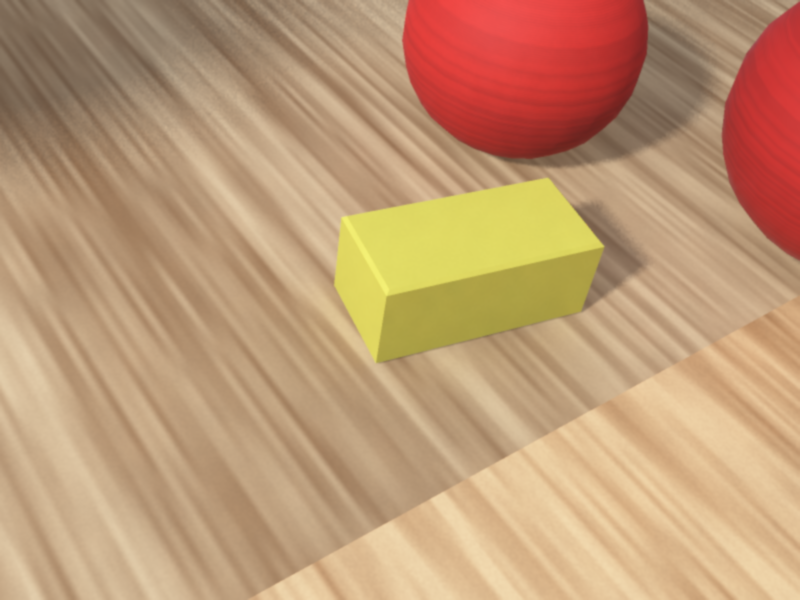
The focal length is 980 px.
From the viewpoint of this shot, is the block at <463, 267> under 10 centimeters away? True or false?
false
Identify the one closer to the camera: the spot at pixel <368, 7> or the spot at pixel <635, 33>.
the spot at pixel <635, 33>
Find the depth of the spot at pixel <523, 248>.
approx. 22.0 centimeters
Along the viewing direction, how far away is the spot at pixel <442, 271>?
approx. 21.2 centimeters
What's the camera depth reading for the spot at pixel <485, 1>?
approx. 24.1 centimeters
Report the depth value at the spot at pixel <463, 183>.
approx. 27.2 centimeters
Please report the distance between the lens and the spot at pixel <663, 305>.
approx. 24.7 centimeters
